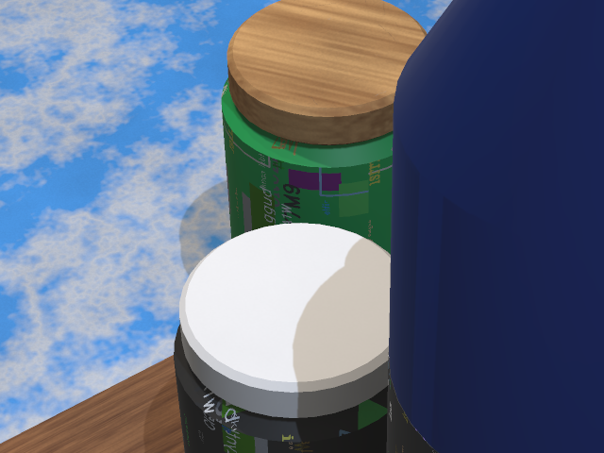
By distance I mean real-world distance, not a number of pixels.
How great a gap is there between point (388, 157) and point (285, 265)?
0.051m

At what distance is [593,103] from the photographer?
11.56 inches

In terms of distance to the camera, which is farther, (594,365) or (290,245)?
(290,245)

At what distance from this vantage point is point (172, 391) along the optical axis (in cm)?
58.6

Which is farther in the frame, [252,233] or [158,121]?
[158,121]

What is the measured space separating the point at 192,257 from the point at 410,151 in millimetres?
324

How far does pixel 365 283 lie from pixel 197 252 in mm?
178

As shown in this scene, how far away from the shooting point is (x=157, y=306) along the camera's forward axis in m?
0.619

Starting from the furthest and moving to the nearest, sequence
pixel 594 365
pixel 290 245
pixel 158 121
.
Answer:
1. pixel 158 121
2. pixel 290 245
3. pixel 594 365

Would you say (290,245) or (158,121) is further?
(158,121)

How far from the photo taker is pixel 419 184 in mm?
321

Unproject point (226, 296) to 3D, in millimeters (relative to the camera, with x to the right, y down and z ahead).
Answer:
(-22, 21, 470)

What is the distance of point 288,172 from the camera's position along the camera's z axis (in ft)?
1.650

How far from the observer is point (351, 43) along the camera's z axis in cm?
51.2

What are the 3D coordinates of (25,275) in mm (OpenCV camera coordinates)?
(-110, 19, 633)

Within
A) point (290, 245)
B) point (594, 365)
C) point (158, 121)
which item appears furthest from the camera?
point (158, 121)

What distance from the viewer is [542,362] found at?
1.064 feet

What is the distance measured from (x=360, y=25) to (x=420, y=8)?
247mm

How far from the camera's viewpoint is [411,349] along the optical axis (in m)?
0.356

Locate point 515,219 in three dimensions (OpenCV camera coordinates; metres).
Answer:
(0.041, -0.001, 0.304)

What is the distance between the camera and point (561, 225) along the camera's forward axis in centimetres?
30.1

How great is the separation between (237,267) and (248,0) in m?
0.314

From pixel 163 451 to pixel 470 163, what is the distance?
28.5cm
